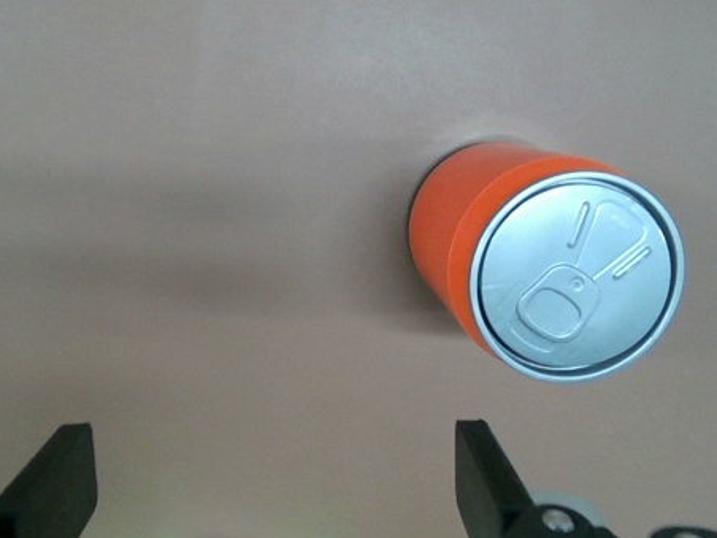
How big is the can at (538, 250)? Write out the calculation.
Actual size ≈ 25.5 cm
Edge pixels: (427, 176), (660, 332)
Apparent size = √((660 − 427)² + (332 − 176)²) = 280 px
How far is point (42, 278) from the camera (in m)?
0.667
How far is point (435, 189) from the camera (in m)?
0.602
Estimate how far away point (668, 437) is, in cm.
72.0
